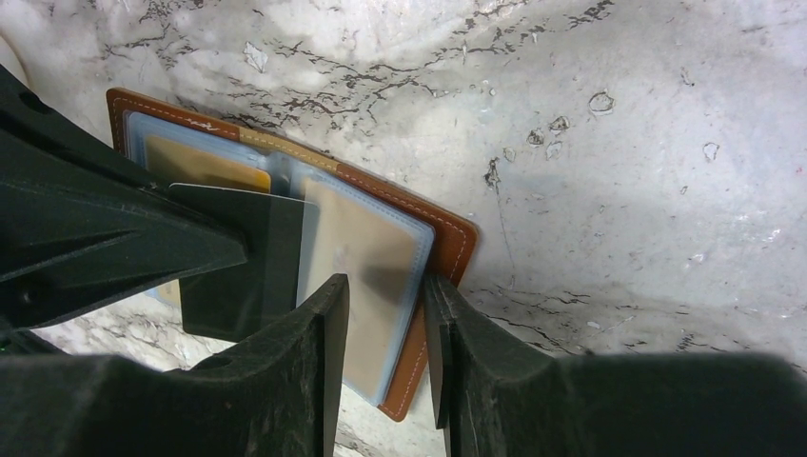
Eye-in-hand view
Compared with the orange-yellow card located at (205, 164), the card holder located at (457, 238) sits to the right in the photo.
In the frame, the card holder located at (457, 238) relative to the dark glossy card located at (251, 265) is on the right.
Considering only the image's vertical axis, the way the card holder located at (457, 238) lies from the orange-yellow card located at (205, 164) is down.
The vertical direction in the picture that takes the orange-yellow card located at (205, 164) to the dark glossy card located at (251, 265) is down.
